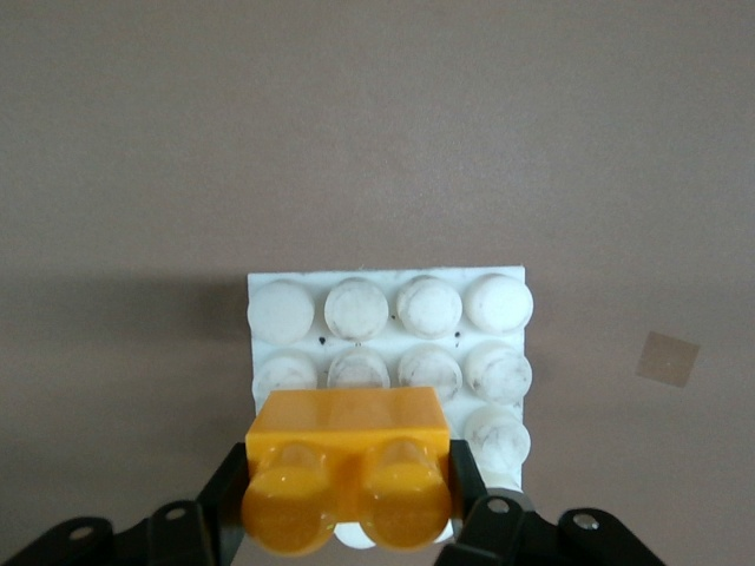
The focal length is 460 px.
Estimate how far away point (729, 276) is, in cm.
22.4
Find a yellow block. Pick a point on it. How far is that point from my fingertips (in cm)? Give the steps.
Where the fingertips would meet: pixel (352, 460), depth ≈ 16.4 cm
Yellow block: pixel (336, 454), depth ≈ 13.7 cm
Ahead = object depth − fingertip depth = 13.7 − 16.4 = -2.7 cm
Right of the fingertips ≈ -0.3 cm
Down from the fingertips ≈ -1.2 cm
Distance = √(ahead² + right² + down²) = √((-2.7)² + (-0.3)² + (-1.2)²) = 3.0 cm
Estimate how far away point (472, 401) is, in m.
0.208
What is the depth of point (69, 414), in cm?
20.8
